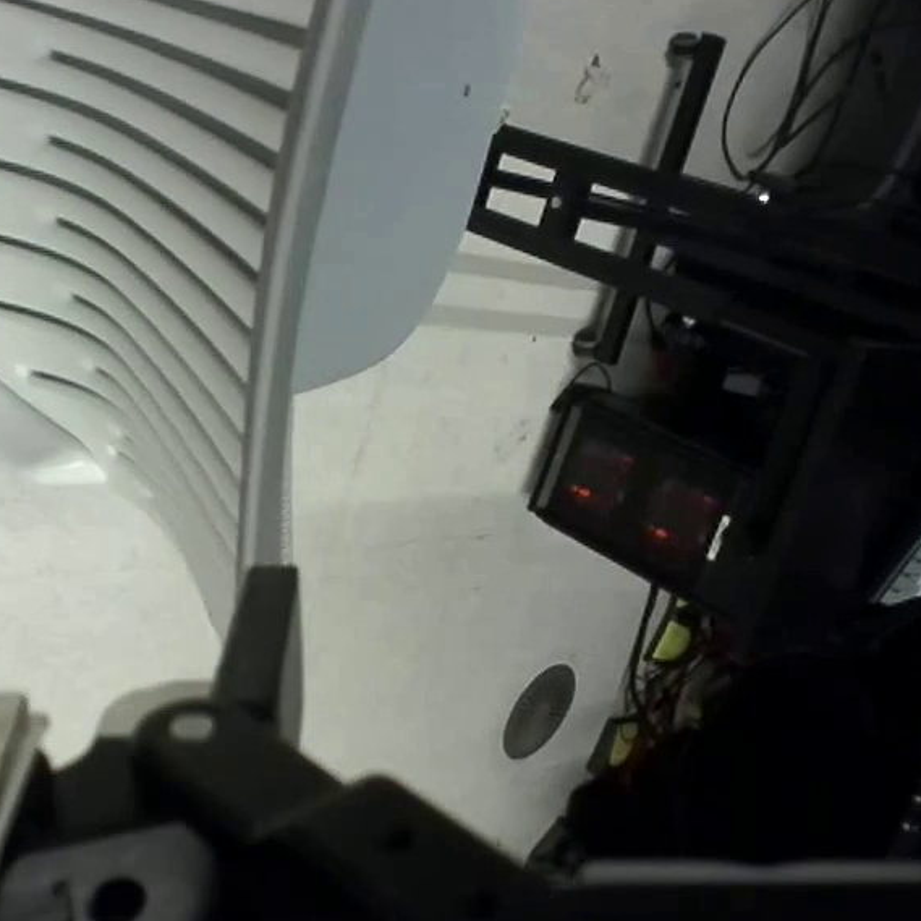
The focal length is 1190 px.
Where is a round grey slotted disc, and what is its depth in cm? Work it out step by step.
Location: (538, 716)
Opposite edges: (511, 758), (567, 665)
Apparent span = √((567 − 511)² + (758 − 665)²) = 109 px
True span ≈ 22.4 cm
Depth = focal length × true span ÷ apparent span = 1190 × 22.4 ÷ 109 = 244.6 cm
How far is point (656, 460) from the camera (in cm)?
189.5
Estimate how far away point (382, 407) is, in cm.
174.5
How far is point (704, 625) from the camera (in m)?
2.595
